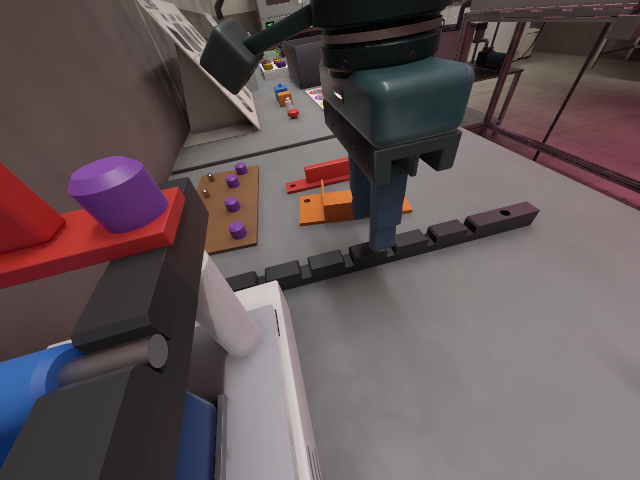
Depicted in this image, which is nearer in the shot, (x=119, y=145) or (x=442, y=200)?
(x=442, y=200)

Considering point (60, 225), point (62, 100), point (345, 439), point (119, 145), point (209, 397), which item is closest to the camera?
point (60, 225)

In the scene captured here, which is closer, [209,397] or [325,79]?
[209,397]

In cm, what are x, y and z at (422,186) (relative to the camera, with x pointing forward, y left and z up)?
(35.2, -15.3, 8.0)

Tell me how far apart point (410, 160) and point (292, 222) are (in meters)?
0.222

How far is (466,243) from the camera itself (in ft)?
0.871

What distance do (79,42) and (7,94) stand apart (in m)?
0.191

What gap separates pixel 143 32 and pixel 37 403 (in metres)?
0.822

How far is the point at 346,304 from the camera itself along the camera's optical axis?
0.754 ft

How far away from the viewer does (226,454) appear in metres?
0.113

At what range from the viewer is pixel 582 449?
5.62 inches

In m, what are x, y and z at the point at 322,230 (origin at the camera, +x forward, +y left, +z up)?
(0.310, -0.003, 0.012)

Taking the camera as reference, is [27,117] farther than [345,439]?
Yes

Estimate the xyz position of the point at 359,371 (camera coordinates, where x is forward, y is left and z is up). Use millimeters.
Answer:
(187, -31, -104)

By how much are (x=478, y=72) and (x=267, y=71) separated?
6.151 ft

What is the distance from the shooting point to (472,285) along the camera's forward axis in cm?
22.8

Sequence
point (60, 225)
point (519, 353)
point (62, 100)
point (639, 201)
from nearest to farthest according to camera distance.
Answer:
point (60, 225), point (519, 353), point (62, 100), point (639, 201)

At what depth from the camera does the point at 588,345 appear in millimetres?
181

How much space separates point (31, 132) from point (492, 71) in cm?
268.2

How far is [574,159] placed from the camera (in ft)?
4.932

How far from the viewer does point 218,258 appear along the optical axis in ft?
0.972

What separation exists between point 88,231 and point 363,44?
135mm

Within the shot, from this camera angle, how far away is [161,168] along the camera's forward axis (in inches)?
18.35
